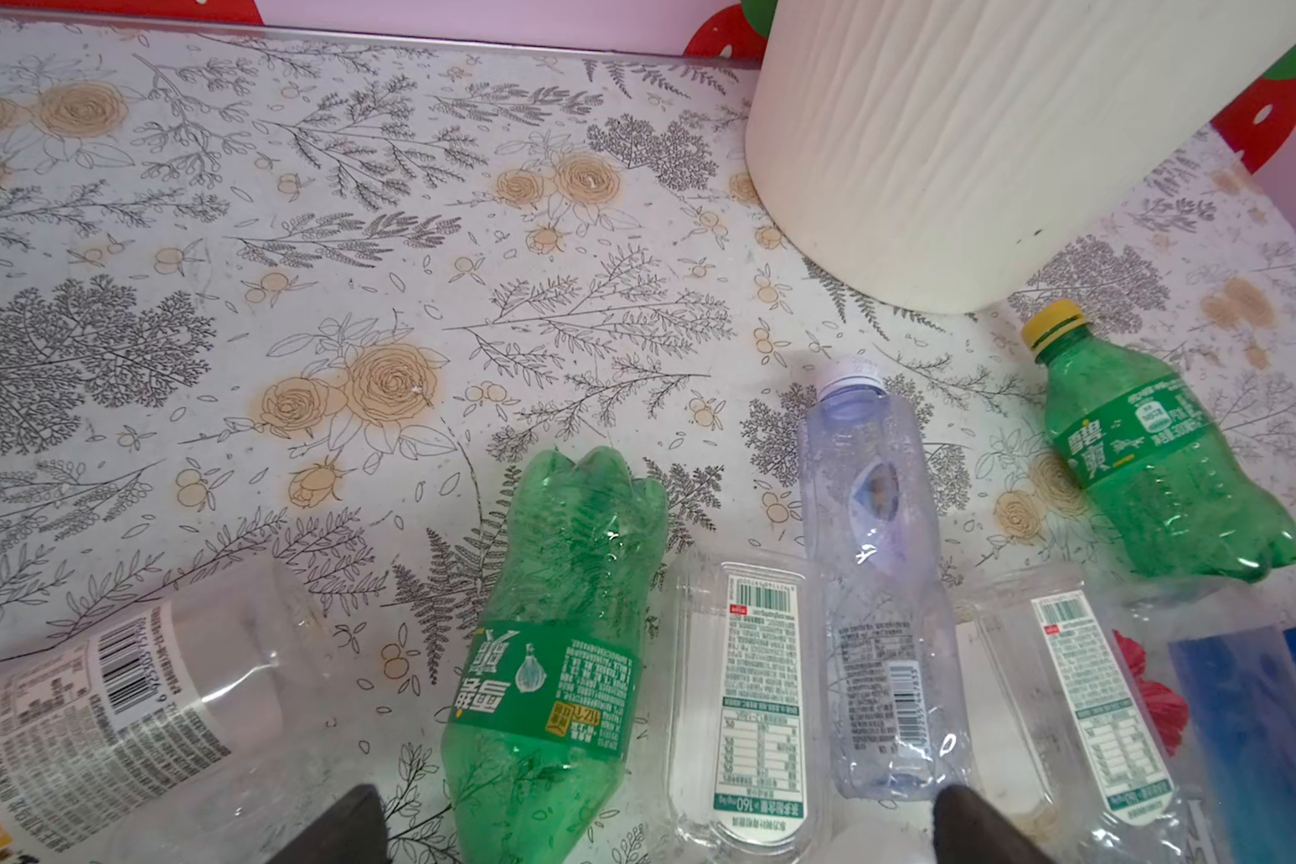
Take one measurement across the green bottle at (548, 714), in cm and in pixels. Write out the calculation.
True span ≈ 5.6 cm
Edges: (455, 697), (629, 729)
Span in the image = √((629 − 455)² + (729 − 697)²) = 177 px
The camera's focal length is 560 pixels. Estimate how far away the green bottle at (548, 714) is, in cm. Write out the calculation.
Distance from the camera = focal length × true span / span in the image = 560 × 5.6 / 177 = 17.7 cm
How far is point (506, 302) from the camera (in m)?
0.298
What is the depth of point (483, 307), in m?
0.295
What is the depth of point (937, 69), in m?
0.245
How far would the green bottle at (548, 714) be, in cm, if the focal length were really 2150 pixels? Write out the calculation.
Distance from the camera = focal length × true span / span in the image = 2150 × 5.6 / 177 = 68.0 cm
